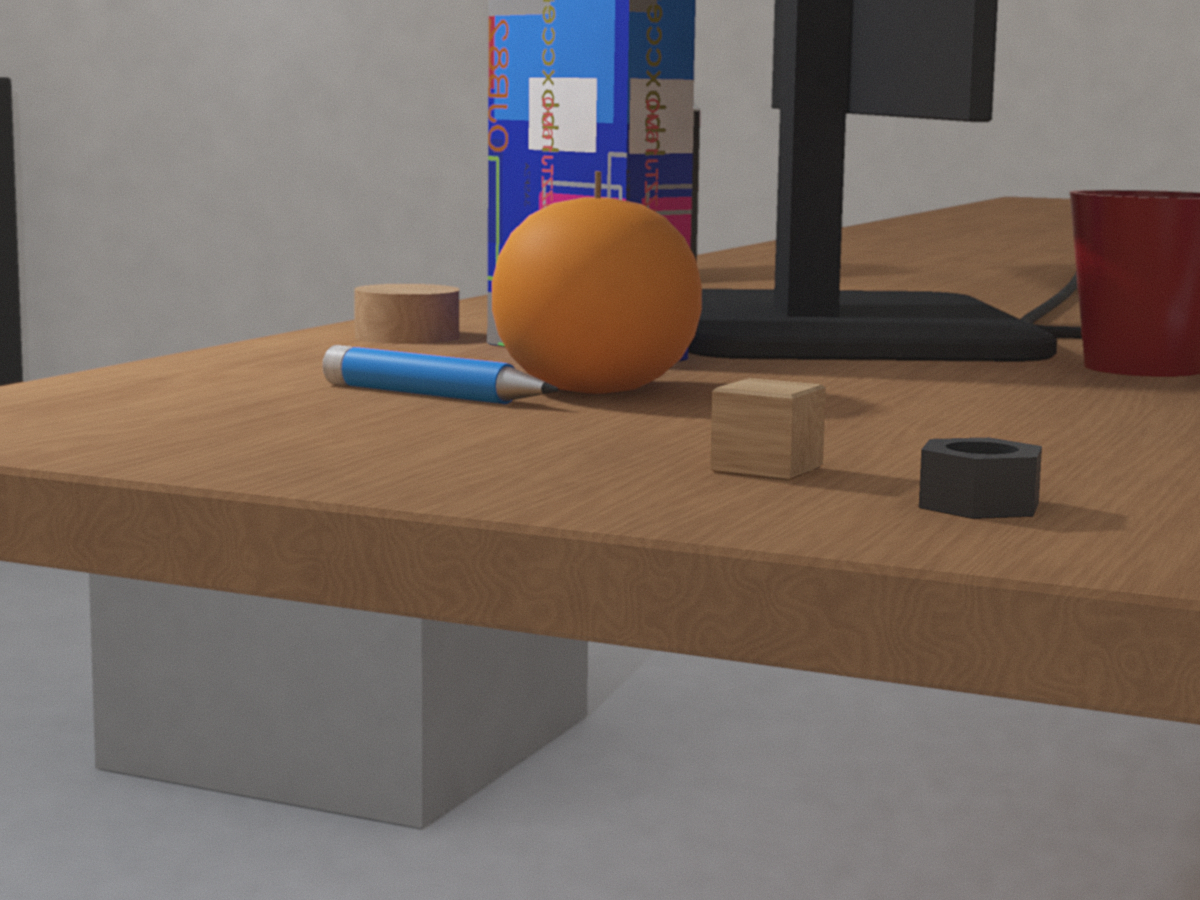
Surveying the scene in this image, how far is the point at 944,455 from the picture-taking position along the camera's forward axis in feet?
1.785

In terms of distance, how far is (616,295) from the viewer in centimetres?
71.4

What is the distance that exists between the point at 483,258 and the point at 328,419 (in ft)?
9.422

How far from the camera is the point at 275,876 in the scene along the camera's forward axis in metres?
1.878

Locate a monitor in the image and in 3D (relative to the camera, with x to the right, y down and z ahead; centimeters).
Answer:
[817, 94], at (10.3, -16.8, 92.1)

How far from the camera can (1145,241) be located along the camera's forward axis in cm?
80.8

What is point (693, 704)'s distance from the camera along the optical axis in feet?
7.962

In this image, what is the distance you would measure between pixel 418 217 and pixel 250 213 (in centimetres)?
29.8

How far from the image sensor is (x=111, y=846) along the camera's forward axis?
1.946 m

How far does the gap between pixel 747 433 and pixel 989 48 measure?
17.4cm

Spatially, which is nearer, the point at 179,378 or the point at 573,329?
the point at 573,329

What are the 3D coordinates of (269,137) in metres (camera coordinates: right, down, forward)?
(-0.585, -0.554, 3.456)

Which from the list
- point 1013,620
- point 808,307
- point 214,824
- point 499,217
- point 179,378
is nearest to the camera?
point 1013,620

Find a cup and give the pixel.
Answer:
(1138, 280)

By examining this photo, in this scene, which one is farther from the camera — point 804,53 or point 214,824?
point 214,824

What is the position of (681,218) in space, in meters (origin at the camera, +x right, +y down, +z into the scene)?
(0.035, -0.099, 0.838)

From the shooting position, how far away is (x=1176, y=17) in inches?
141.86

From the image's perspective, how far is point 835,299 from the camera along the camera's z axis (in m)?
0.939

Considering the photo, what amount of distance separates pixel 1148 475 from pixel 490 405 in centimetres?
24.3
